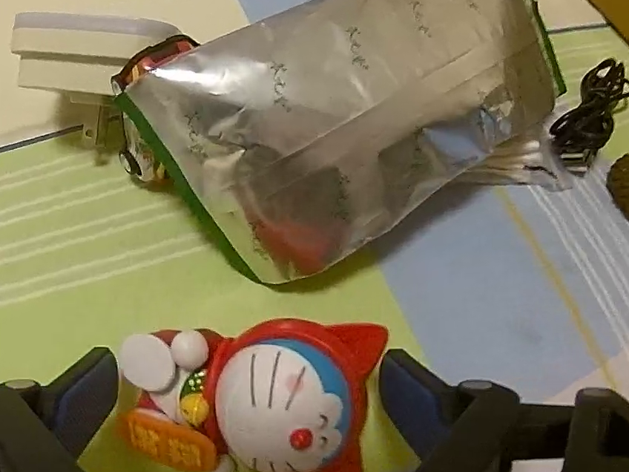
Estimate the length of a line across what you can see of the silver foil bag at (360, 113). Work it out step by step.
Actual size ~ 7.9 cm
Endpoints: (310, 1), (407, 215)
Size in the image = sqrt((407 - 310)**2 + (215 - 1)**2) = 235 px
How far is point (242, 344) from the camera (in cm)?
14.5
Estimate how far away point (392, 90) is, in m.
0.172
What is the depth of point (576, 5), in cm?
31.0
